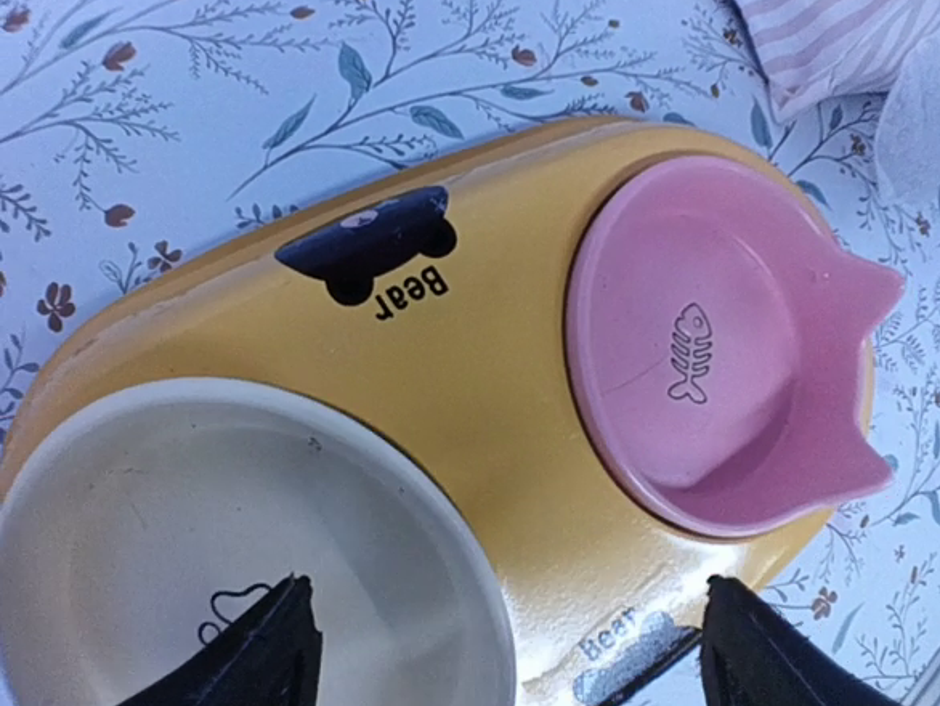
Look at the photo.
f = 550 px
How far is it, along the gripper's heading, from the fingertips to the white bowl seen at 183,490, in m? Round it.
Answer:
0.03 metres
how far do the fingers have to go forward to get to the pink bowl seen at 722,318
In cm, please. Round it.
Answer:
12 centimetres
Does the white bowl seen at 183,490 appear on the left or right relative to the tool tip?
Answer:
left
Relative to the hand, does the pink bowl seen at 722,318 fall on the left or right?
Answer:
right
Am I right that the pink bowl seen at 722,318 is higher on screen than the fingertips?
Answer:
yes
